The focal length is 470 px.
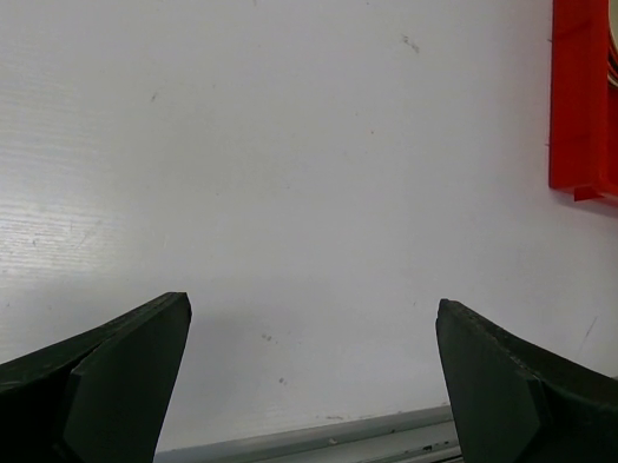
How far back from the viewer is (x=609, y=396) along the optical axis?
0.067 metres

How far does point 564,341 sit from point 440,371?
0.219 metres

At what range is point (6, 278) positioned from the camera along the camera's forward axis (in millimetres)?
307

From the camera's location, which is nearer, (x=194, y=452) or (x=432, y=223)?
(x=194, y=452)

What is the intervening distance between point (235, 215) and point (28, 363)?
300 mm

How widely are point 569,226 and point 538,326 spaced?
14.6 centimetres

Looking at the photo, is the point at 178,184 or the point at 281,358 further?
the point at 281,358

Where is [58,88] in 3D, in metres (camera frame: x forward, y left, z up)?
(0.332, 0.174, 0.099)

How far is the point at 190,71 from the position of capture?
0.378 meters

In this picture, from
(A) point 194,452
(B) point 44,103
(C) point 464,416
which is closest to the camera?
(C) point 464,416

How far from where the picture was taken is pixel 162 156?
1.185 ft

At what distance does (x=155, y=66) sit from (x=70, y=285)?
176mm

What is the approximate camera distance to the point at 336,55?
0.446m

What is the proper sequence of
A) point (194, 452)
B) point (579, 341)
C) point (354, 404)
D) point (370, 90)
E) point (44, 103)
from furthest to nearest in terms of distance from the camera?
point (579, 341), point (370, 90), point (354, 404), point (194, 452), point (44, 103)

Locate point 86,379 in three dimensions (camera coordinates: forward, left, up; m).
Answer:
(0.089, 0.043, -0.029)

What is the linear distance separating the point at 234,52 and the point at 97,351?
34.9 centimetres

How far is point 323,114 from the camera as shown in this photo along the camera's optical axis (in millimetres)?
433

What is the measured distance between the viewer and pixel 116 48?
0.352 m

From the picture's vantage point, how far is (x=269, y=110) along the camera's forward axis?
1.339ft

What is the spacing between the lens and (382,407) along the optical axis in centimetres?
44.1

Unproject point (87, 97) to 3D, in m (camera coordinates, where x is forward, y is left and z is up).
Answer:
(0.341, 0.158, 0.096)

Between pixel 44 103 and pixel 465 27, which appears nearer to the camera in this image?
pixel 44 103

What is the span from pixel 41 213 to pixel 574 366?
1.089 ft
